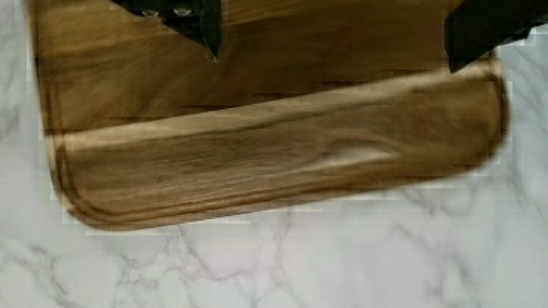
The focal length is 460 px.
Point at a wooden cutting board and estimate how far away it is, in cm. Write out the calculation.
Position in the image: (276, 159)
Endpoints: (40, 102), (507, 102)
Size in pixels = 507 - 40 = 467 px
Real size ~ 39.7 cm
Depth = focal length * real size / size in pixels = 460 * 39.7 / 467 = 39.1 cm
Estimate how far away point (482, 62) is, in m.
0.390
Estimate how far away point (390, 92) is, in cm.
38.5
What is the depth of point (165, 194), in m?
0.377
